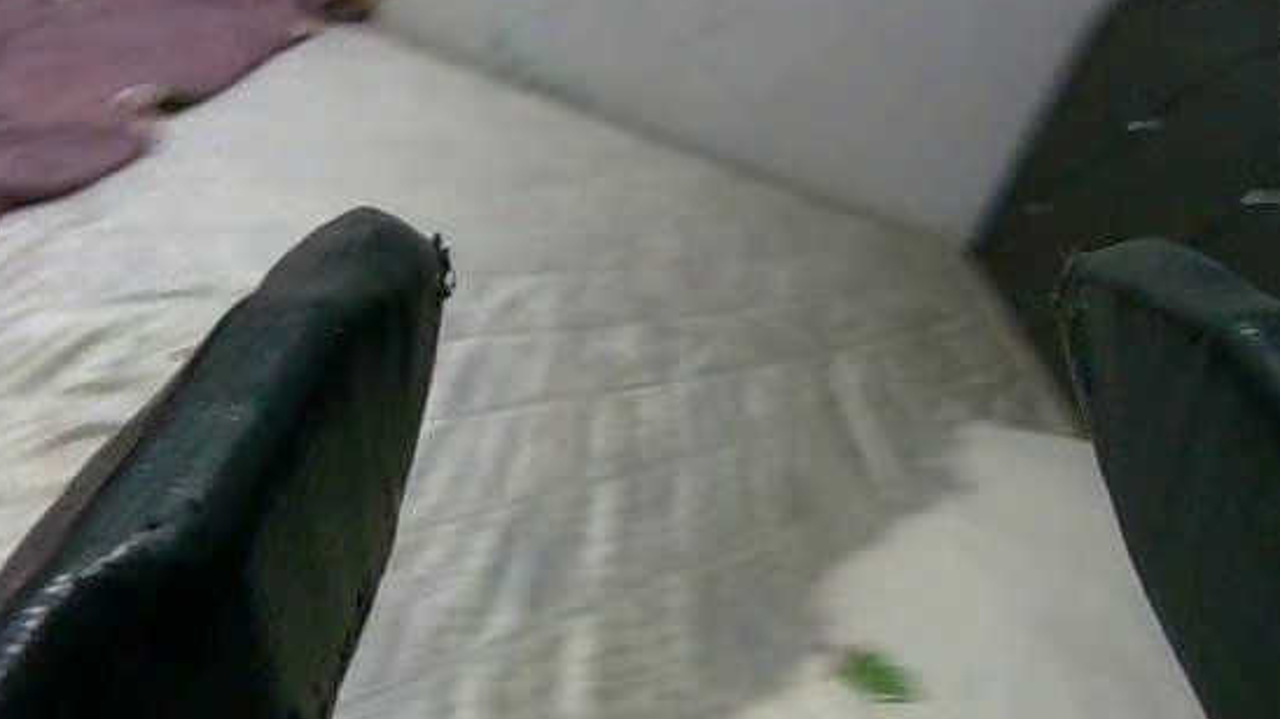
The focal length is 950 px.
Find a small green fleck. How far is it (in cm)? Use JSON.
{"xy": [870, 671], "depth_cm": 48.4}
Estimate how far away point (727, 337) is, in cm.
101.4
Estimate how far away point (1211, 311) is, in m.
0.077
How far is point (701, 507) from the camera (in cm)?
75.5
